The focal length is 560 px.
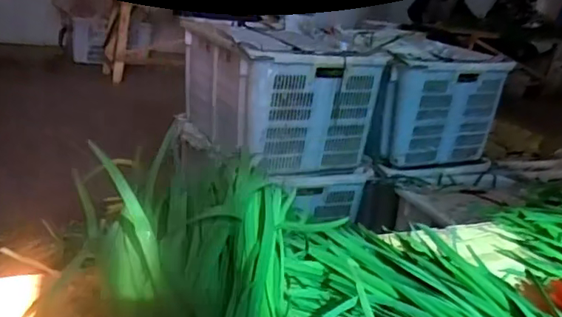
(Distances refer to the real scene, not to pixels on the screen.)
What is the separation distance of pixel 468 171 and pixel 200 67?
37.89 inches

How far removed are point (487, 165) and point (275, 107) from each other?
87.4cm

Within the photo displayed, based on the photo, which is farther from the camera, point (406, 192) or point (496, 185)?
point (496, 185)

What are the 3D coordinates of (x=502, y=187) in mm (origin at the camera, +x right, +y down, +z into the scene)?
(714, 94, 1793)

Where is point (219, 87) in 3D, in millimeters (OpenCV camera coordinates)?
(-190, -217, 1707)

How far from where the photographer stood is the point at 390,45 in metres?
1.87

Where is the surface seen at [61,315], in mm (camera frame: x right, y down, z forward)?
(-198, 142, 501)

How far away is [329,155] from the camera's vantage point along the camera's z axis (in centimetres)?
168.0

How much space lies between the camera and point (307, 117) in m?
1.56

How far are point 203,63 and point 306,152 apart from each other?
1.505 feet

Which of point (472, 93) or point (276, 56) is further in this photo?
point (472, 93)

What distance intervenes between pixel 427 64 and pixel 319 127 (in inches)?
15.40

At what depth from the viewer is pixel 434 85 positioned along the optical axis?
171.8 cm

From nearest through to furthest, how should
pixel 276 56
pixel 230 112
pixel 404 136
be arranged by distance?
pixel 276 56, pixel 230 112, pixel 404 136

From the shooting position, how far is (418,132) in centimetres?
180.8

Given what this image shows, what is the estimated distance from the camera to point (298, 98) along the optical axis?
1.52 meters

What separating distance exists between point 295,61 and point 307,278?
954mm

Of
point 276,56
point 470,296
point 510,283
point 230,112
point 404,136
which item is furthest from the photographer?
point 404,136

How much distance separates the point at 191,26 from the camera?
1841 millimetres

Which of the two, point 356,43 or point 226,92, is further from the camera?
point 356,43

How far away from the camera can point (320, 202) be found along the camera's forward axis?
1721 millimetres

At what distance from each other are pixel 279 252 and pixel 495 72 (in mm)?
1640

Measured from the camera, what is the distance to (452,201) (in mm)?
1534
